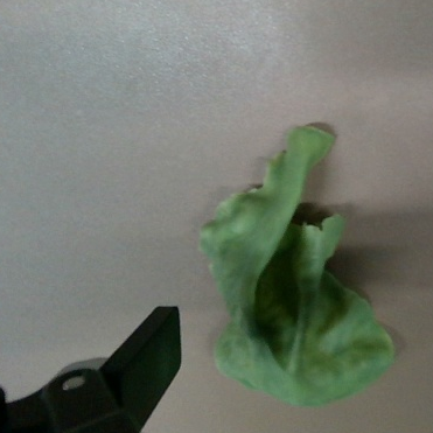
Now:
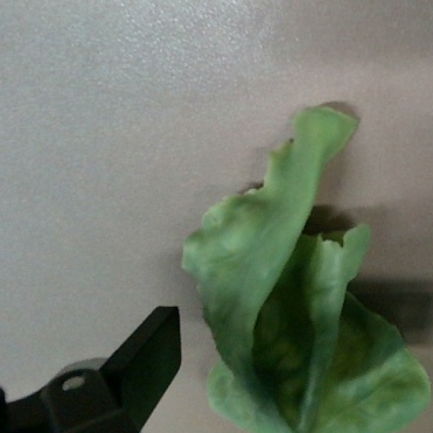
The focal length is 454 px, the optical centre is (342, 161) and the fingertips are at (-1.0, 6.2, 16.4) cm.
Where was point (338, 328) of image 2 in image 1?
[319, 294]
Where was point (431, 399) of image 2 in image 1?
[394, 359]
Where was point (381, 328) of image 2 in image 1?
[353, 301]
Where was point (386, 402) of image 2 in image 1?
[357, 358]
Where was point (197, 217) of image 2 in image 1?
[211, 210]
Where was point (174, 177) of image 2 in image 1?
[192, 180]
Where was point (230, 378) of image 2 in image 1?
[234, 340]
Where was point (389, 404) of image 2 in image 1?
[359, 360]
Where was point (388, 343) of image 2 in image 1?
[359, 314]
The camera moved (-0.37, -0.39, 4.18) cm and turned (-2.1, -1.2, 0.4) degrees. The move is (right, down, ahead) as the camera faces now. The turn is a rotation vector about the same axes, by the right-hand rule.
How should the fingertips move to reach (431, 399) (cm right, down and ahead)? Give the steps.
Same point in image 1: (394, 359)
Lens distortion: small
With the camera's turn undone = (394, 359) rotated by (2.1, 1.2, -0.4) degrees = (404, 340)
Disparity in y = 340 - 399 = -59 px
Pixels from centre = 340 - 161 = 179 px
Depth = (focal length · move down - pixels from centre · move ahead) / disparity = (454 · (-0.39) - 179 · 4.18) / (-59) = (-177.06 - 748.22) / (-59) = -925.28 / (-59) = 15.7 cm
Right of the camera = (x - centre x) · depth / focal length = (431 - 342) · 15.7 / 454 = 3.1 cm
Down from the camera = (y - centre y) · depth / focal length = (399 - 161) · 15.7 / 454 = 8.2 cm
From the fingertips = (right, down, depth) - fingertips = (3.1, 8.2, 15.7) - (-1.0, 6.2, 16.4) = (4.1, 2.0, -0.7) cm
If I closed now, would that point be between the fingertips? no
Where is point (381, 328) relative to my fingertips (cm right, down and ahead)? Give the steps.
Same point in image 1: (353, 301)
Lens distortion: small
With the camera's turn undone = (353, 301) rotated by (2.1, 1.2, -0.4) degrees = (363, 283)
Disparity in y = 283 - 328 = -45 px
Pixels from centre = 283 - 161 = 122 px
Depth = (focal length · move down - pixels from centre · move ahead) / disparity = (454 · (-0.39) - 122 · 4.18) / (-45) = (-177.06 - 509.96) / (-45) = -687.02 / (-45) = 15.3 cm
Right of the camera = (x - centre x) · depth / focal length = (381 - 342) · 15.3 / 454 = 1.3 cm
Down from the camera = (y - centre y) · depth / focal length = (328 - 161) · 15.3 / 454 = 5.6 cm
From the fingertips = (right, down, depth) - fingertips = (1.3, 5.6, 15.3) - (-1.0, 6.2, 16.4) = (2.3, -0.6, -1.1) cm
If I closed now, would that point be between the fingertips? maybe
